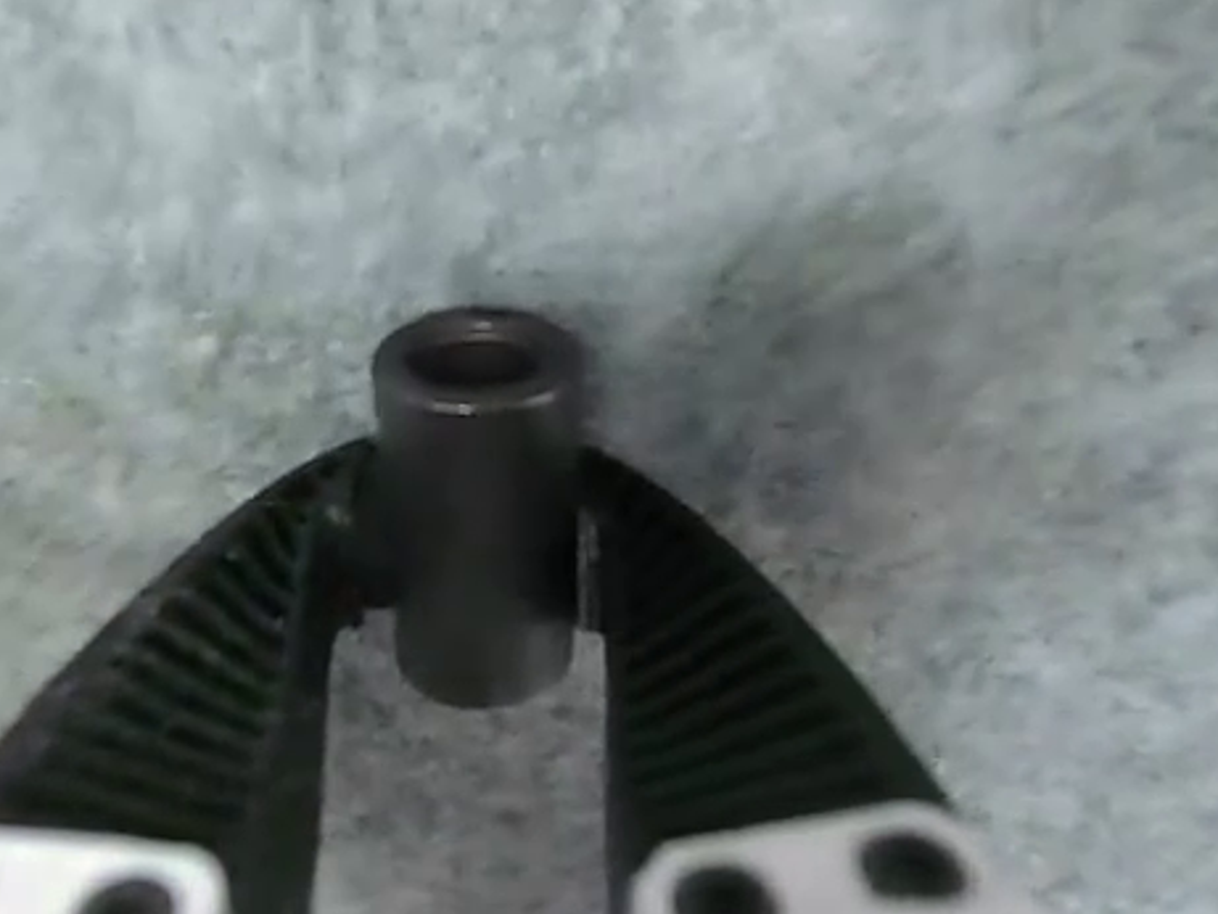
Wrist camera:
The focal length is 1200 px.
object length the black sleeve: 1.6 inches
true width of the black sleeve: 0.9 inches
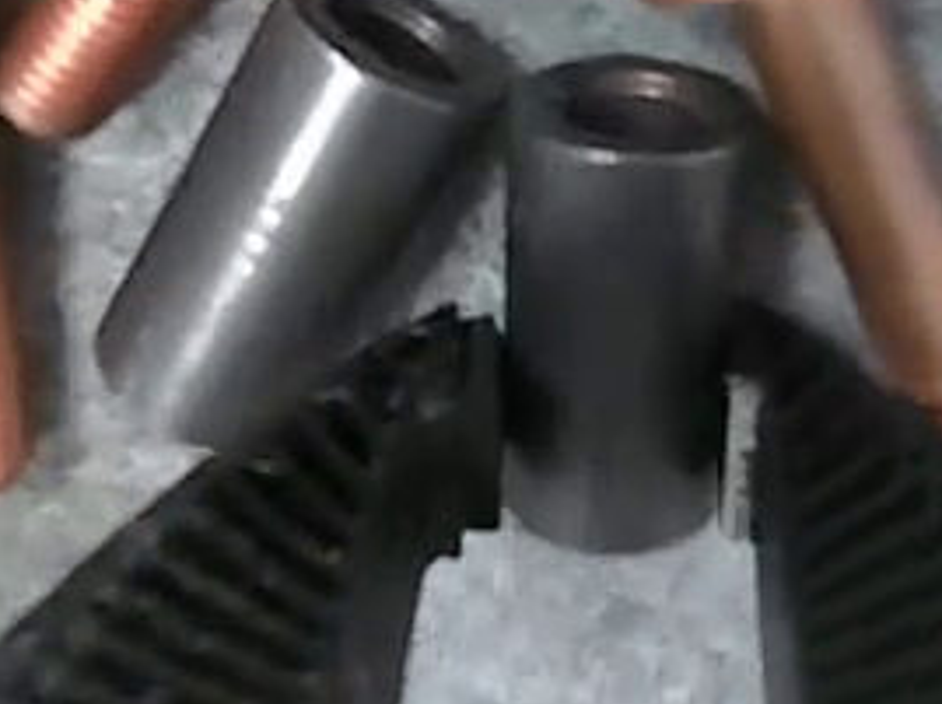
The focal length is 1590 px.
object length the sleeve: 1.5 inches
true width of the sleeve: 0.7 inches
